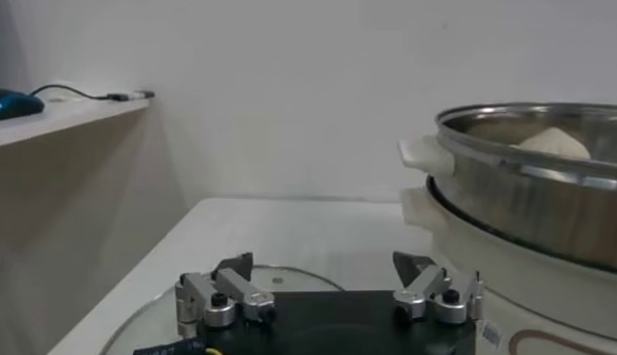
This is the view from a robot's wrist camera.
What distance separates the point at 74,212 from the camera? About 31.2 inches
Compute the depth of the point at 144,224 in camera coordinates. About 31.0 inches
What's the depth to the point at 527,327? About 11.0 inches
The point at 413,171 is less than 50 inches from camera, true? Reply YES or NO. YES
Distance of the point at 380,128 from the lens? About 26.0 inches
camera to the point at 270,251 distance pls About 21.1 inches
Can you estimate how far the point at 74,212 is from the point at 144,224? About 6.6 inches
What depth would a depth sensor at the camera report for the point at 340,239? About 22.4 inches
